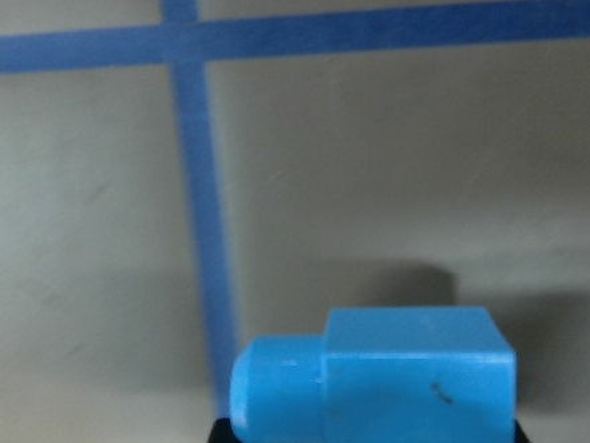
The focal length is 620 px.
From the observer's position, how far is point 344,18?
0.594 ft

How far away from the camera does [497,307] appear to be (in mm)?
193

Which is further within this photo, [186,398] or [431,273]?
[186,398]

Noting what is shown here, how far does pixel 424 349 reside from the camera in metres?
0.13

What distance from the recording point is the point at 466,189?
0.19 meters

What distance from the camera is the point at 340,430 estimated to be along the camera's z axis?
0.427ft

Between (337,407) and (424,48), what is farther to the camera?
(424,48)

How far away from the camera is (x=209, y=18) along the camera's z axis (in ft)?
0.61

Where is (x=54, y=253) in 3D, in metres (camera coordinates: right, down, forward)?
(-0.079, 0.011, 0.208)

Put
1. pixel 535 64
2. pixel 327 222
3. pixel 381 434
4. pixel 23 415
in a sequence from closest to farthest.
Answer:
pixel 381 434 < pixel 535 64 < pixel 327 222 < pixel 23 415

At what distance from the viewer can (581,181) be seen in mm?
180

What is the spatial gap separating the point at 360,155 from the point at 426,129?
2.1 cm

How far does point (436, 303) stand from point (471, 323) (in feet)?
0.17

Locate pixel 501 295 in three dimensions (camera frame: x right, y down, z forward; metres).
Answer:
(0.065, 0.023, 0.191)

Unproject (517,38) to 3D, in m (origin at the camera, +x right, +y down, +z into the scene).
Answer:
(0.063, -0.052, 0.175)

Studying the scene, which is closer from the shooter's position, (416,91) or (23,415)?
(416,91)

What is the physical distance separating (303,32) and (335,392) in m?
0.11

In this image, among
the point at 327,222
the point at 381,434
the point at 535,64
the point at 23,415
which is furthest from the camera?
the point at 23,415

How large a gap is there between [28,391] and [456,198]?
0.526 feet

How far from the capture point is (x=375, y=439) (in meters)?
0.13

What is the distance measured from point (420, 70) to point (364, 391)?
98 millimetres

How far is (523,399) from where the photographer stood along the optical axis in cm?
19.8

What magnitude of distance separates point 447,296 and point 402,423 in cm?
7.3
